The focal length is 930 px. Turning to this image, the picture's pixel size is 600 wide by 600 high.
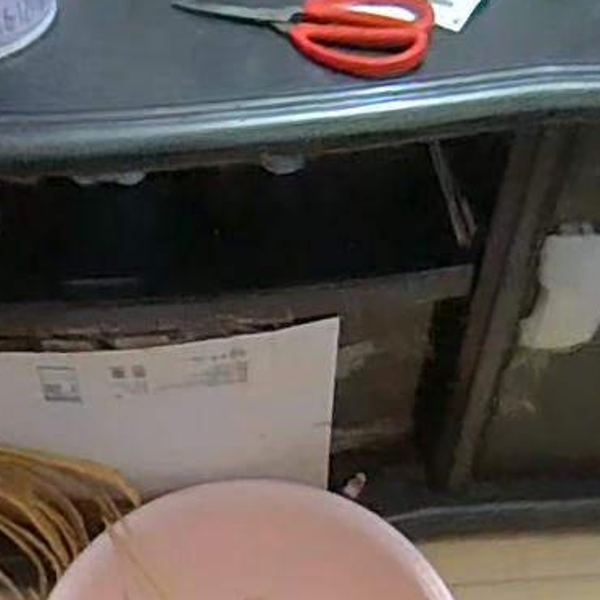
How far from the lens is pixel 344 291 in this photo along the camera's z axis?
754 mm

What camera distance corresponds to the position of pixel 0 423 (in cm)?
77.7

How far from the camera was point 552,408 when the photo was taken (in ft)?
2.839

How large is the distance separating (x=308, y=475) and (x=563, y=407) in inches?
9.72

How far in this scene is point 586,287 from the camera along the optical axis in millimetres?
745

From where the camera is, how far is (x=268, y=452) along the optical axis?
84.2cm

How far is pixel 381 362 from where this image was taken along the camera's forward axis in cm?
83.7

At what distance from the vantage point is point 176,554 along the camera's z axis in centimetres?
87.8

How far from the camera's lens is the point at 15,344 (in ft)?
2.293

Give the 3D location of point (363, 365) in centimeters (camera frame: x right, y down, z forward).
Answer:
(5.7, 6.0, 82.8)

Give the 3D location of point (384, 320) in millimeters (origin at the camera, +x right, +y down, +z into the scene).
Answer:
(72, 18, 789)

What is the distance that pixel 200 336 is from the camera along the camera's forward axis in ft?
2.414

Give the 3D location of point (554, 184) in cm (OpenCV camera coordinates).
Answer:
(18.4, -8.2, 68.2)
